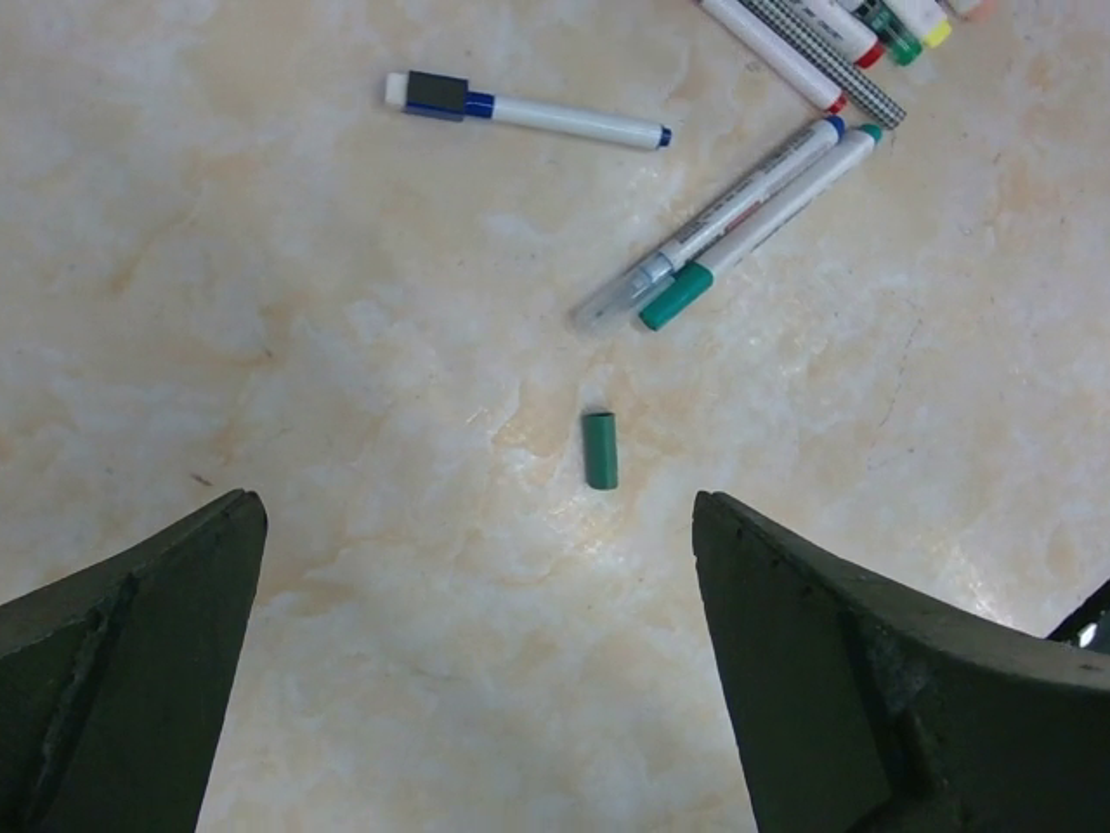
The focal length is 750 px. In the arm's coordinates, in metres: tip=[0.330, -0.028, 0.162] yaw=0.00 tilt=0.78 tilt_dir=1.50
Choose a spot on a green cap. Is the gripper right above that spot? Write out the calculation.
Green cap: pixel (694, 278)
Where the gripper would land: (448, 429)
Offset right in the image ≈ 0.097 m
Offset up in the image ≈ 0.060 m
Image right, in the arm's axes = (cos(yaw), sin(yaw)) = (cos(0.00), sin(0.00)) = (1.000, 0.000)
Image up, in the arm's axes = (-sin(yaw), cos(yaw)) = (0.000, 1.000)
Move = offset right × image right + offset up × image up = 0.097 × (1.000, 0.000) + 0.060 × (0.000, 1.000) = (0.097, 0.060) m
Goal = tip + move = (0.330, -0.028) + (0.097, 0.060) = (0.427, 0.032) m
Distance to move = √(0.097² + 0.060²) = 0.114 m
Lined up (within 0.02 m)? 0.114 ≥ 0.02, so no
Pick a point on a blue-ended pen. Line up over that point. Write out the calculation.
Blue-ended pen: pixel (424, 94)
Where the gripper would land: (448, 429)
Offset right in the image ≈ -0.010 m
Offset up in the image ≈ 0.124 m
Image right, in the arm's axes = (cos(yaw), sin(yaw)) = (cos(0.00), sin(0.00)) = (1.000, 0.000)
Image up, in the arm's axes = (-sin(yaw), cos(yaw)) = (0.000, 1.000)
Move = offset right × image right + offset up × image up = -0.010 × (1.000, 0.000) + 0.124 × (0.000, 1.000) = (-0.010, 0.124) m
Goal = tip + move = (0.330, -0.028) + (-0.010, 0.124) = (0.320, 0.096) m
Distance to move = √((-0.010)² + 0.124²) = 0.124 m
Lined up before the move (within 0.02 m)? 0.124 ≥ 0.02, so no
